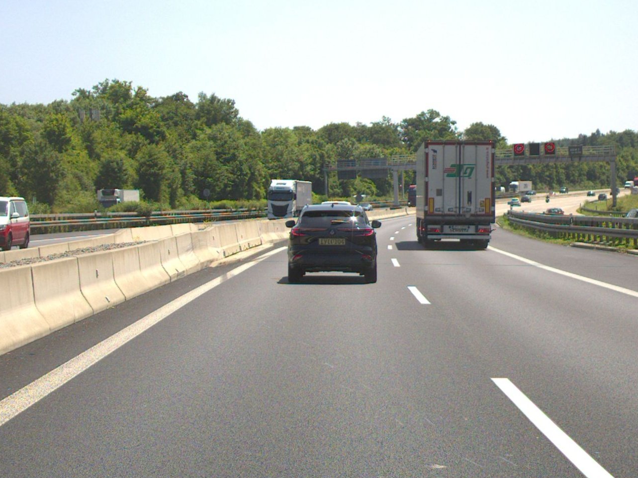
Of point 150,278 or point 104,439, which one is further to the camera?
point 150,278

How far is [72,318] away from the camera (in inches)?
829

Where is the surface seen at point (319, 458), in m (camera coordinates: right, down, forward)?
(0.00, 1.34, 10.49)

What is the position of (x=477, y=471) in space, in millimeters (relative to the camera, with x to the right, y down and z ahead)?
(916, 1336, 9842)

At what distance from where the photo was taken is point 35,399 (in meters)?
13.5

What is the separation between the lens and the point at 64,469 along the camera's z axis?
389 inches

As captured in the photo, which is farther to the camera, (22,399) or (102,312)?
(102,312)

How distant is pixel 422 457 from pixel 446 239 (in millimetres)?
53358

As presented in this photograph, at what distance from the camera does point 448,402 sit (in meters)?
13.4

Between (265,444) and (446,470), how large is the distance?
4.75ft

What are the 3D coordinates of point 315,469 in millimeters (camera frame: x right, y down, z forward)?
(-19, 1352, 10080)

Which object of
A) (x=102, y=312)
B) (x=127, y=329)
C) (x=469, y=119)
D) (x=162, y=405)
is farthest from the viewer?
(x=469, y=119)

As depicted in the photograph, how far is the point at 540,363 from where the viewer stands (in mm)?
16852

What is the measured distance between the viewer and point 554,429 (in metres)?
11.8

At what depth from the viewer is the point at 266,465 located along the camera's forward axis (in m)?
10.2

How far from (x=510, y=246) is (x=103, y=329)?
44.3 m

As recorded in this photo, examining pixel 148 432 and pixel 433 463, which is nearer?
pixel 433 463

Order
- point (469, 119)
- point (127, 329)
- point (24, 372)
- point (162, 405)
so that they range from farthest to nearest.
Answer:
point (469, 119) → point (127, 329) → point (24, 372) → point (162, 405)

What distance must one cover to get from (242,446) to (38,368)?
5470 millimetres

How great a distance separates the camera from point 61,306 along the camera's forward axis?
826 inches

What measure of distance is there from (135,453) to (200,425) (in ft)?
4.97

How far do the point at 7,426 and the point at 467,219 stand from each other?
50.9m

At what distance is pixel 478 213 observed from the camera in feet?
200
